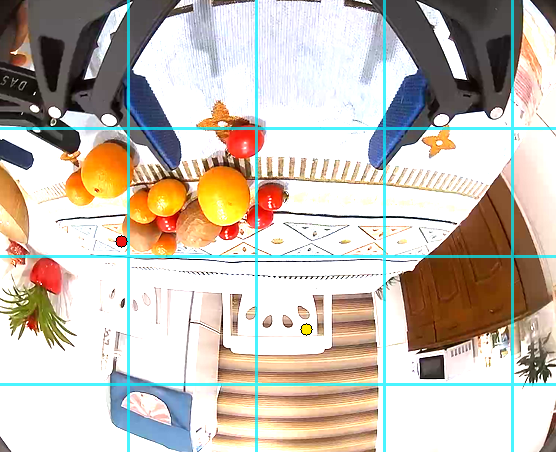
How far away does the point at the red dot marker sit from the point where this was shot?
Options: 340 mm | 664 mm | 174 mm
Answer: 340 mm
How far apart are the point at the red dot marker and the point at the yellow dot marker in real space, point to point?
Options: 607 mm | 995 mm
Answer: 607 mm
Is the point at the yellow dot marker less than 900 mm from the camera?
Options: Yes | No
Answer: Yes
